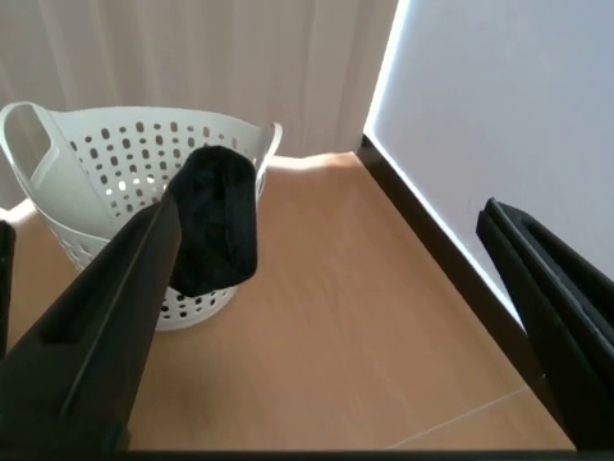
Need the closer of the spot at (377, 167) and the spot at (481, 173) to the camera.
The spot at (481, 173).
is the spot at (531, 400) further away than 110 cm from cam
Nope.
Is the camera closer to the spot at (351, 205) than to the spot at (218, 333)?
Nope.
quick check: the spot at (189, 179) or the spot at (551, 425) closer to cam?
The spot at (189, 179).
how far between the spot at (481, 173) and the spot at (218, 333)
Give it in cm.
66.9 cm.
Now find how far the spot at (551, 425) is from the spot at (377, 167). Give it in cm.
79.9 cm.
